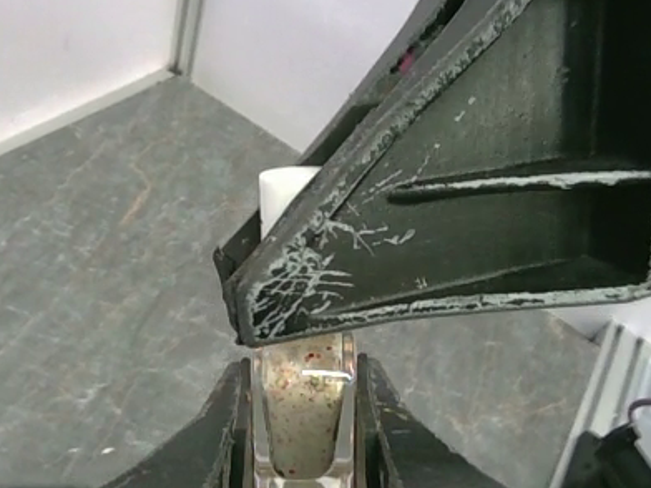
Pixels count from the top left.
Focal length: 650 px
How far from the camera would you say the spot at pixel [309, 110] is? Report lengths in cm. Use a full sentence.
From the viewpoint of this photo, the spot at pixel [309, 110] is 95.1 centimetres away.
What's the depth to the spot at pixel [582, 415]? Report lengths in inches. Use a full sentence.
The spot at pixel [582, 415] lies at roughly 29.0 inches from the camera.
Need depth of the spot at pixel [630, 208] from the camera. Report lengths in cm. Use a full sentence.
In this image, the depth of the spot at pixel [630, 208] is roughly 12.4 centimetres.
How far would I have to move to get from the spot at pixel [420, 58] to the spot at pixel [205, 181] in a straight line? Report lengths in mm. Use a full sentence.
The Euclidean distance from the spot at pixel [420, 58] to the spot at pixel [205, 181] measures 728 millimetres.
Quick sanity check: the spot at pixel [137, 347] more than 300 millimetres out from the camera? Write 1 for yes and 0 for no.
1
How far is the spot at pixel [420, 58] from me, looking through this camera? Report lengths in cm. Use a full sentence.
Looking through the camera, the spot at pixel [420, 58] is about 12.2 centimetres away.
